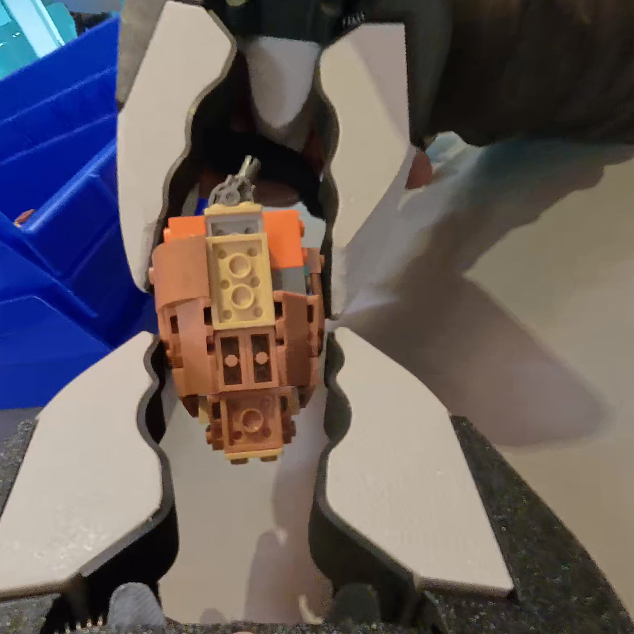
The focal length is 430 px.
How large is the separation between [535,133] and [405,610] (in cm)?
39.7

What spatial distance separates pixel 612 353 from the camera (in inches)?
8.40

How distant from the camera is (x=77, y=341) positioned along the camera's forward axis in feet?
0.72

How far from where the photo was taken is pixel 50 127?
35.1cm

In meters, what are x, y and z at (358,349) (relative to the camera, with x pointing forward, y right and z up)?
(0.118, 0.009, -0.010)

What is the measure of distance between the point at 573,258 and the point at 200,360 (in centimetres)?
23.5

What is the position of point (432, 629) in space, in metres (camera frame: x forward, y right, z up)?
(0.059, 0.015, -0.044)

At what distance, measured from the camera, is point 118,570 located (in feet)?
0.19

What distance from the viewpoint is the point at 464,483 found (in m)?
0.08

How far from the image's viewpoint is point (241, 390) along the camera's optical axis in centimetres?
10.4

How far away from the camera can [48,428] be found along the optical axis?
7.9 cm

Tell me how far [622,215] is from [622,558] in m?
0.20

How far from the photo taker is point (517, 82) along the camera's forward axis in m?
0.28

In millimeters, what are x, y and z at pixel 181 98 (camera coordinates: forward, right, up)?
(138, -44, 66)

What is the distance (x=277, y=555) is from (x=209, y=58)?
186mm

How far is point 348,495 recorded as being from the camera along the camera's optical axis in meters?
0.07
